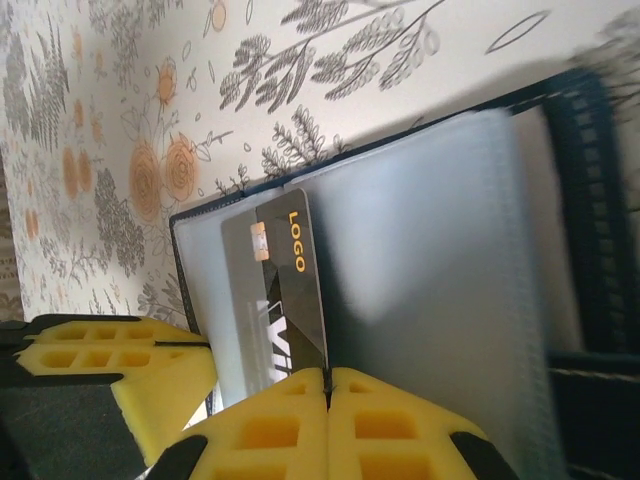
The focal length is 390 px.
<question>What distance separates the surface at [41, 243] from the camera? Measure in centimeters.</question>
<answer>approx. 41.8 centimeters</answer>
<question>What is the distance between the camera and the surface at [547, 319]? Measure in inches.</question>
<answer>approx. 2.9 inches</answer>
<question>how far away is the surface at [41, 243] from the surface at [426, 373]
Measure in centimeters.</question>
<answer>approx. 46.5 centimeters</answer>
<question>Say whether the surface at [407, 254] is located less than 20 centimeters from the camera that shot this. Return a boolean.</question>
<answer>true</answer>
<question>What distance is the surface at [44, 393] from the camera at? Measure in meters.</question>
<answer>approx. 0.116 meters</answer>
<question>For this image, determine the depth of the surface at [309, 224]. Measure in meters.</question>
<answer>approx. 0.094 meters</answer>
